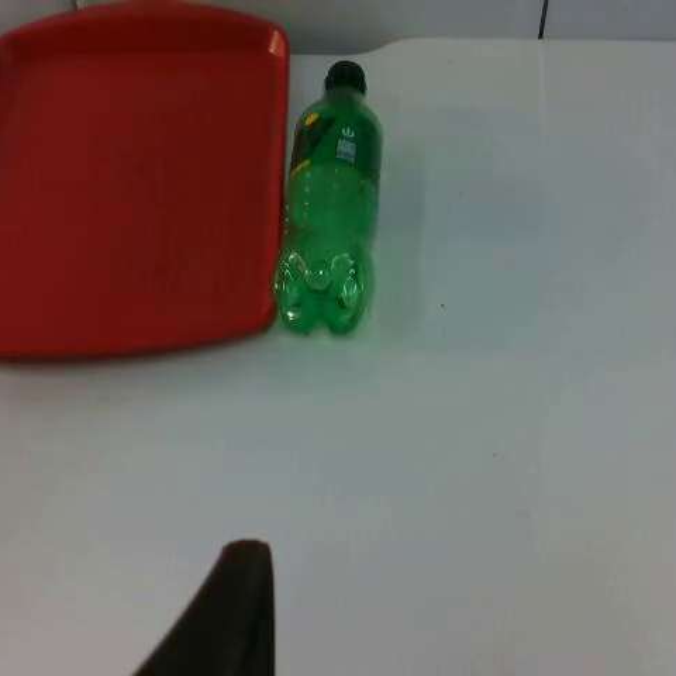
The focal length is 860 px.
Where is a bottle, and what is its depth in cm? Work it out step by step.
Location: (331, 197)
Edge pixels: (285, 194), (378, 202)
Size in pixels = √((378 - 285)² + (202 - 194)²) = 93 px
Real size ≈ 5.8 cm
Depth = focal length × real size / size in pixels = 860 × 5.8 / 93 = 53.6 cm
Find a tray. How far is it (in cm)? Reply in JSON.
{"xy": [88, 183], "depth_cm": 62.0}
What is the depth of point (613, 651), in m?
0.386
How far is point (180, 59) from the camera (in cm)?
72.0
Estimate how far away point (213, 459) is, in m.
0.463
